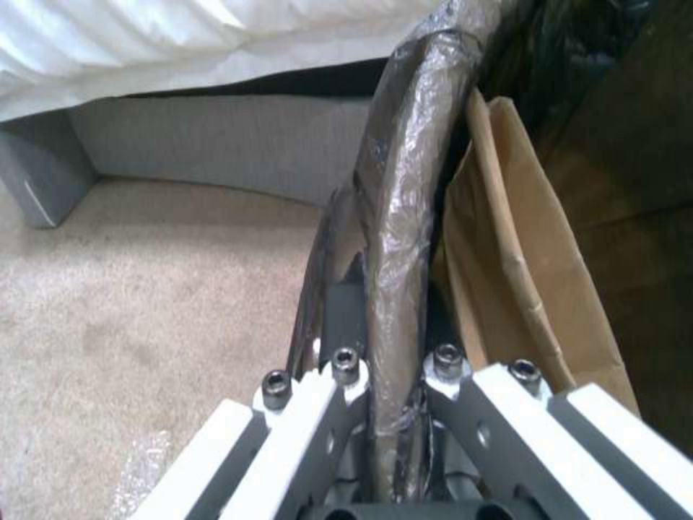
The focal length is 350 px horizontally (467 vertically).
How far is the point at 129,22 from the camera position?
41.2cm

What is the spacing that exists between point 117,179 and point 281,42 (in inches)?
18.07

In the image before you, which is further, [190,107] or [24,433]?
[190,107]

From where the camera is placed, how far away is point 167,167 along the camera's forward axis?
2.156 ft

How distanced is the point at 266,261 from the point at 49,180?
394mm

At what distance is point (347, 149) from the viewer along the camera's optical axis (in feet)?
1.88

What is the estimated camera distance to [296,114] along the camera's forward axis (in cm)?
56.2

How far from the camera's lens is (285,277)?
52.2 centimetres

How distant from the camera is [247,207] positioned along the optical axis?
622 millimetres

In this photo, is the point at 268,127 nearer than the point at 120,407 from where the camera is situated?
No

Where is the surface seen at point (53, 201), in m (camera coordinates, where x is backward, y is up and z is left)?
(-0.603, 0.076, 0.503)

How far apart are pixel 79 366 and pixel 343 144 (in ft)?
1.41

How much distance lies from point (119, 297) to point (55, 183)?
0.775ft

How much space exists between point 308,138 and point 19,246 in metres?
0.51

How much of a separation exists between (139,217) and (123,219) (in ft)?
0.09

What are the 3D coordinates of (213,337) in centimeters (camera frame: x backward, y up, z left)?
(-46.1, -7.5, 17.2)

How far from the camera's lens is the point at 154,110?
0.59 m

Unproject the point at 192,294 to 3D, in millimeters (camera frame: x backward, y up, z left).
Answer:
(-508, -36, 220)

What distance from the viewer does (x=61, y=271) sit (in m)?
0.55

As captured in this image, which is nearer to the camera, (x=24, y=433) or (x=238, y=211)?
(x=24, y=433)

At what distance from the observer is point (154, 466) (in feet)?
1.20
